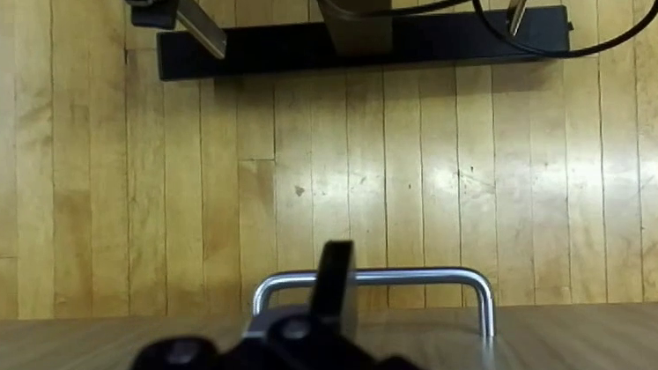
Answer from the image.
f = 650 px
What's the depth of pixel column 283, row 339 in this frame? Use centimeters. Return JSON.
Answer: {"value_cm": 11.4}
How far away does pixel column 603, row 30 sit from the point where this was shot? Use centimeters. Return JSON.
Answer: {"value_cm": 96.9}
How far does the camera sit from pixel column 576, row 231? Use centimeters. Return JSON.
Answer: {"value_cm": 95.9}
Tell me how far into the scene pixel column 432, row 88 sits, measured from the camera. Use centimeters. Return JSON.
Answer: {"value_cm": 98.6}
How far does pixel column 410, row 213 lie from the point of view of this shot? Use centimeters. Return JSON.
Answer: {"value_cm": 97.8}
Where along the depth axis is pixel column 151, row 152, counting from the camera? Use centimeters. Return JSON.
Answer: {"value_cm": 101.0}
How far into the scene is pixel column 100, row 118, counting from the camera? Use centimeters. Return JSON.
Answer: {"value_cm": 101.8}
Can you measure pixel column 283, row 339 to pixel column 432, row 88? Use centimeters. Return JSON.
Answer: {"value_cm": 90.5}
